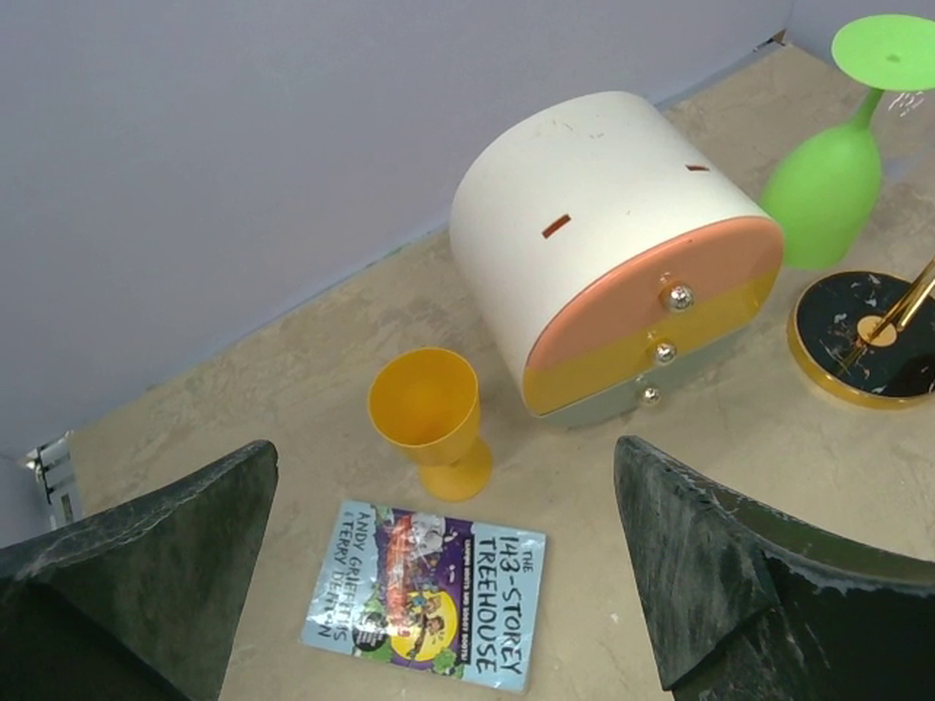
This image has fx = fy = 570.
**Question:** From this photo, how wide is the book?
[A] 5.0 inches
[B] 9.1 inches
**Answer:** [A] 5.0 inches

